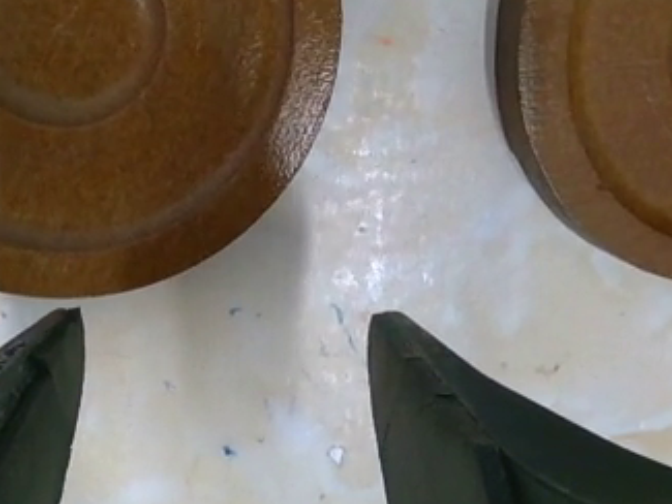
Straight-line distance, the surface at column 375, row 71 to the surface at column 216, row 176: 4.2 cm.
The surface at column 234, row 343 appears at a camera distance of 18.5 cm.
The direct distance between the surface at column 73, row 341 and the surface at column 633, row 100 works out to 12.7 cm.
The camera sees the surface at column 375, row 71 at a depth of 17.5 cm.
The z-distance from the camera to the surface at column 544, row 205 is 19.2 cm.
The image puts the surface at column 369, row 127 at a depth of 17.8 cm.
